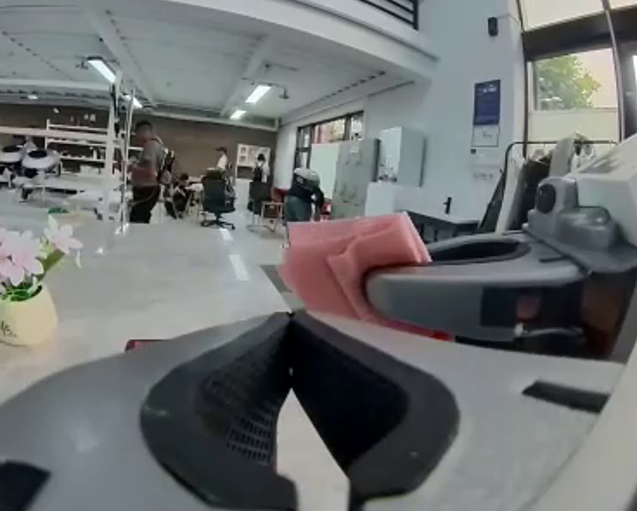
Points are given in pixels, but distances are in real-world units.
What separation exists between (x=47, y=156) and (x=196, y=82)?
10.370ft

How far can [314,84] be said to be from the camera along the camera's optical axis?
12.230 feet

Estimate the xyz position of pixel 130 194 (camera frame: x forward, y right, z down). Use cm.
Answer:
(241.4, -208.3, -58.2)

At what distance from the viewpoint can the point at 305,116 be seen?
470.9 centimetres

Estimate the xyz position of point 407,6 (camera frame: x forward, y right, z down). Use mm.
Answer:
(2355, 1303, -3097)

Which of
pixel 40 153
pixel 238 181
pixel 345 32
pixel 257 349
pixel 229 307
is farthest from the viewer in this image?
pixel 238 181

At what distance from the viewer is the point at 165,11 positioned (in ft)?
4.459

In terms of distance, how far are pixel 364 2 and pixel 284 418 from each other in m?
3.593

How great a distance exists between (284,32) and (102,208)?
2.347 metres

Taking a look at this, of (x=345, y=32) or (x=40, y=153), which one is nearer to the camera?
(x=40, y=153)

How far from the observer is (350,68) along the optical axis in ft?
10.145

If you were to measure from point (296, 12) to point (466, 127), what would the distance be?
207.8cm

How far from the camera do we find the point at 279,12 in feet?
5.421

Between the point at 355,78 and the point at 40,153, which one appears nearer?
the point at 40,153

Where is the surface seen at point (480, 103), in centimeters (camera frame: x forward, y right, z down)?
(217.4, 170.7, -142.9)

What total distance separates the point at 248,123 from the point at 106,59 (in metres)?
2.848

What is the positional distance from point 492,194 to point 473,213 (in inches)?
10.92

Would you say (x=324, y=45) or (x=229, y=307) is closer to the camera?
(x=229, y=307)

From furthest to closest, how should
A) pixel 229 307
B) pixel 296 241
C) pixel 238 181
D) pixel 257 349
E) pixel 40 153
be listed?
pixel 238 181
pixel 40 153
pixel 229 307
pixel 296 241
pixel 257 349

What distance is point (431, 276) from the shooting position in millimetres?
125

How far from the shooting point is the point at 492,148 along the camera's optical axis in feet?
7.184

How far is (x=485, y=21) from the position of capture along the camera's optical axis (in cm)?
182.3

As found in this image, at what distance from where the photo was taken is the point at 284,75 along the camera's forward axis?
343.2 cm
